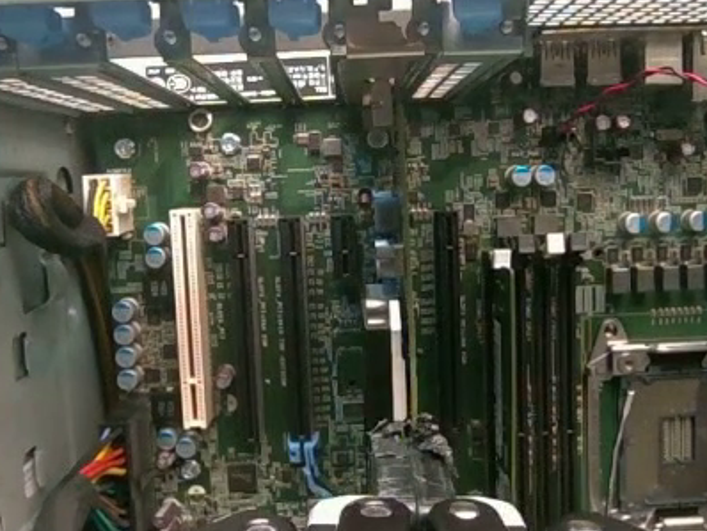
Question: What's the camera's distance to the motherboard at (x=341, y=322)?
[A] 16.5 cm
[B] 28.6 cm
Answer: B

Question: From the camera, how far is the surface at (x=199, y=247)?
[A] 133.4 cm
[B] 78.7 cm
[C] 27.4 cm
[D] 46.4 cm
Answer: C

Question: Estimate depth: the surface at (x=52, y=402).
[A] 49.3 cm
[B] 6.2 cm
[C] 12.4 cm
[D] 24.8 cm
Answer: D

